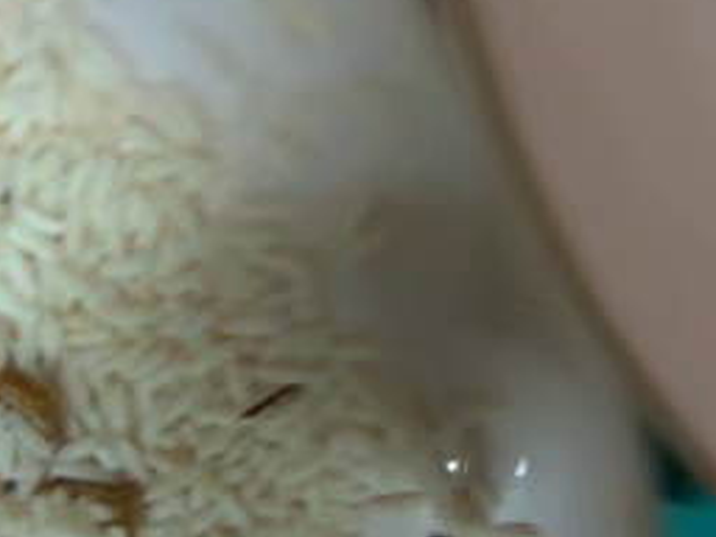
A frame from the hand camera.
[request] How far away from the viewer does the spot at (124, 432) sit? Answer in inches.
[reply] Approximately 4.0 inches.
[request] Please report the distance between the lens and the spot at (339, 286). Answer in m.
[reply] It's 0.094 meters away.
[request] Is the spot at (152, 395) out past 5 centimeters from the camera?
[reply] yes
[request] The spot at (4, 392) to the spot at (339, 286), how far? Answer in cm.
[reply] Just about 3.6 centimeters.
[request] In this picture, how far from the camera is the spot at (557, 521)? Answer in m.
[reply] That's 0.094 meters.
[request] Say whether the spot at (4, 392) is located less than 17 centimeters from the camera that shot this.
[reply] yes
